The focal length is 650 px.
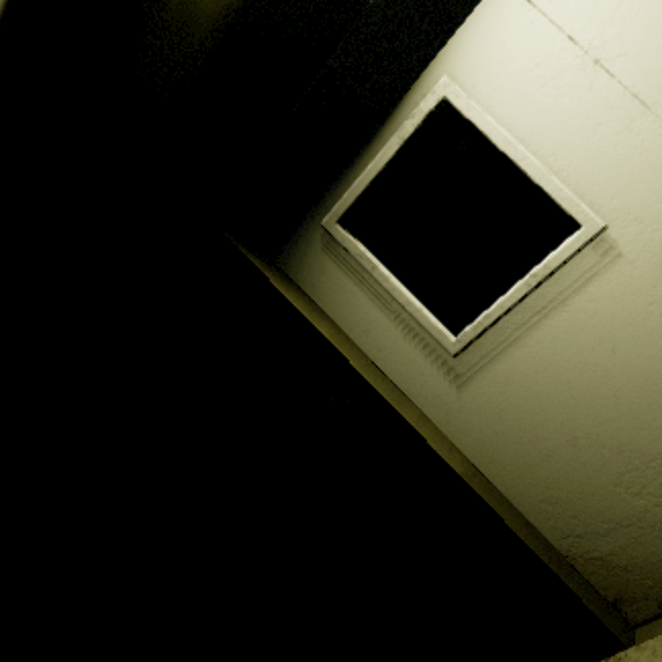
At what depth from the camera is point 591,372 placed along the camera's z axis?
8.20 ft

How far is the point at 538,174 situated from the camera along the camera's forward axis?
225cm

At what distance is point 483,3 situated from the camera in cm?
209

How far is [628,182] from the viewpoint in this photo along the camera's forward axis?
2147 millimetres

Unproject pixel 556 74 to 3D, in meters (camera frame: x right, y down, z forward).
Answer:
(0.77, -0.88, 2.09)

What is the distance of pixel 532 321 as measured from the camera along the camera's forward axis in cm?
251

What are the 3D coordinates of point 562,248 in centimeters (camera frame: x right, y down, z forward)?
(84, -31, 232)

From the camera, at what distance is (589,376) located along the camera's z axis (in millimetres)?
2509

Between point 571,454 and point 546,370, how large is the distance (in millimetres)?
369

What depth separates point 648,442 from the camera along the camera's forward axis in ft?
8.26

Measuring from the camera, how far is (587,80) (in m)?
2.06

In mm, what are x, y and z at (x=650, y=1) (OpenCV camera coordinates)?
(1003, -1033, 1884)

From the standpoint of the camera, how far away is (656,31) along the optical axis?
1915 mm
